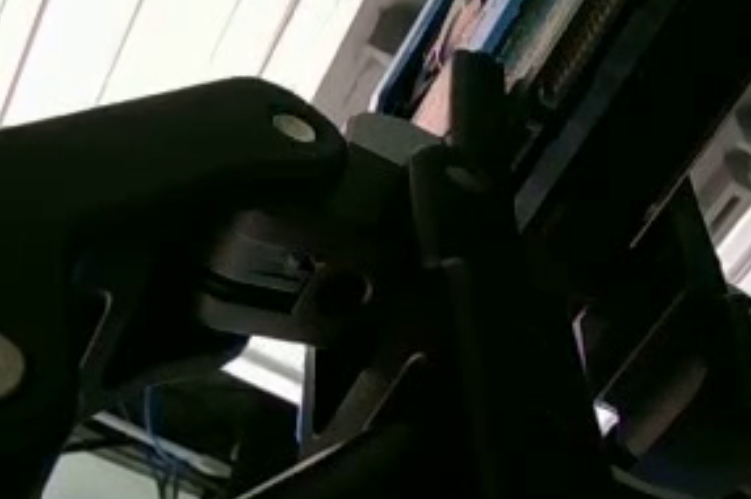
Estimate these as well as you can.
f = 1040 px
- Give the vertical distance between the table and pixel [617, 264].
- 335 mm
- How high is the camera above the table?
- 452 mm
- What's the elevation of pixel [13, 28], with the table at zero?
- 0 mm
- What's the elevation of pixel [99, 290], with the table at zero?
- 378 mm
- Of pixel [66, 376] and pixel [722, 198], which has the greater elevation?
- Pixel [66, 376]
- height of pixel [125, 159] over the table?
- 369 mm
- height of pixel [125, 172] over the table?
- 372 mm
